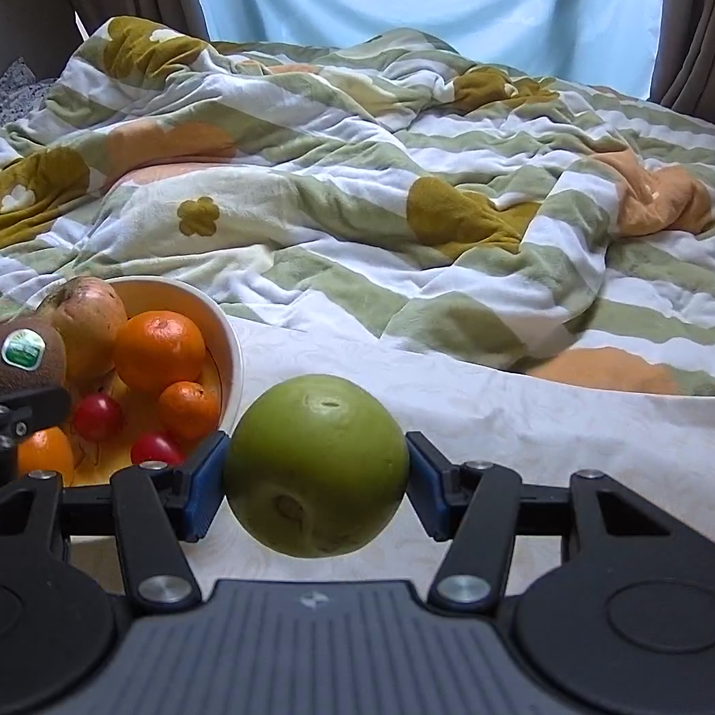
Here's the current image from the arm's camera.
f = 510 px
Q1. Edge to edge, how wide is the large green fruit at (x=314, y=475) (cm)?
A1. about 4.2 cm

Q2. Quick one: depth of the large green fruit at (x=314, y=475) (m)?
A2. about 0.104 m

